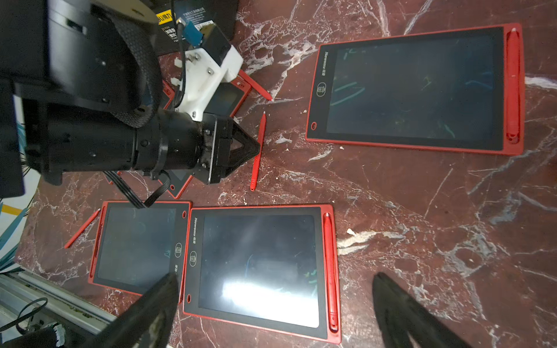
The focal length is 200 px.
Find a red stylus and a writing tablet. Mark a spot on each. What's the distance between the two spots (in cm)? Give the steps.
Red stylus: pixel (264, 117), depth ≈ 30.9 cm
Writing tablet: pixel (262, 266), depth ≈ 26.3 cm
Offset in the image plane ≈ 19.8 cm
Depth offset = 30.9 - 26.3 = 4.6 cm
Distance = √(offset in the image plane² + depth offset²) = √(19.8² + 4.6²) = 20.3 cm
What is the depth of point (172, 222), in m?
0.328
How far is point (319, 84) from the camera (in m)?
0.286
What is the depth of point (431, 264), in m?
0.207
